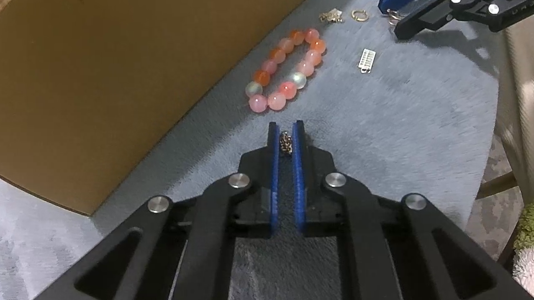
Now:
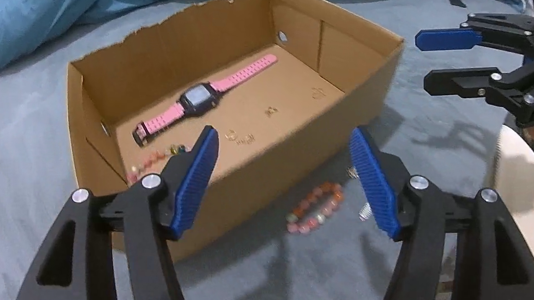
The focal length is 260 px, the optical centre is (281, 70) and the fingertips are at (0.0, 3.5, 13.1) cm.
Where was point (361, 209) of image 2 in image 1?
[358, 59]
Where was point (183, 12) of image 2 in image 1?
out of view
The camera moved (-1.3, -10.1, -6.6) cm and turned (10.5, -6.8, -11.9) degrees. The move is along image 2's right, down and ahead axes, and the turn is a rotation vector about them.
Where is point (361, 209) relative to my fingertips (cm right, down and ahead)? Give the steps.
In image 1: (358, 59)
Lens distortion: too large to triangulate
Depth ≈ 21.7 cm
Right of the camera ≈ 7.8 cm
Down from the camera ≈ 13.5 cm
Offset = (right, down, depth) - fingertips = (7.8, 13.5, 21.7) - (0.0, 3.5, 13.1) = (7.8, 10.0, 8.6) cm
If I closed now, would that point be between the fingertips? no
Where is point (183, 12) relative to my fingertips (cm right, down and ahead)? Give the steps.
In image 1: out of view, so can't triangulate
Depth ≈ 30.0 cm
Right of the camera ≈ -12.2 cm
Down from the camera ≈ -7.1 cm
Offset = (right, down, depth) - fingertips = (-12.2, -7.1, 30.0) - (0.0, 3.5, 13.1) = (-12.2, -10.6, 16.9) cm
If I closed now, would that point be between the fingertips? no
